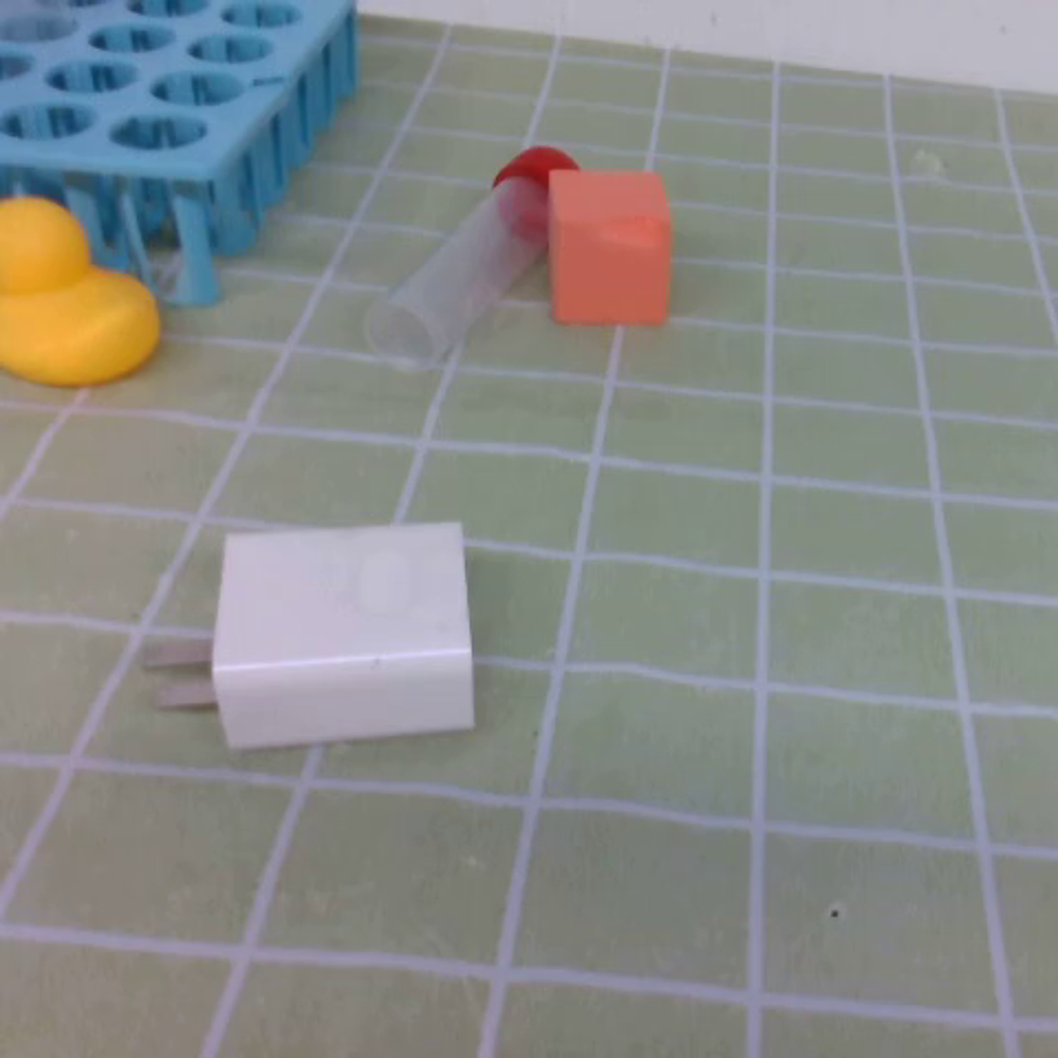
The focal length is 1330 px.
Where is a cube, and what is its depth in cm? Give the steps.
Pixel: (609, 219)
Edges: (610, 170), (610, 322)
Apparent size = 322 - 170 = 152 px
Real size ≈ 4.9 cm
Depth = focal length * real size / apparent size = 1330 * 4.9 / 152 = 42.9 cm
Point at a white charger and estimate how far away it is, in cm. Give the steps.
Pixel: (340, 622)
Edges: (300, 531), (315, 740)
Apparent size = sqrt((315 - 300)^2 + (740 - 531)^2) = 210 px
Real size ≈ 4.8 cm
Depth = focal length * real size / apparent size = 1330 * 4.8 / 210 = 30.4 cm
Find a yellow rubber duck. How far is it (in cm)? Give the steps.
Pixel: (80, 325)
Edges: (80, 225), (80, 384)
Apparent size = 384 - 225 = 159 px
Real size ≈ 4.6 cm
Depth = focal length * real size / apparent size = 1330 * 4.6 / 159 = 38.5 cm
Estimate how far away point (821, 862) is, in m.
0.289
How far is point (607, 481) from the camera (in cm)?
37.9
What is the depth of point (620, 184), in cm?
43.7
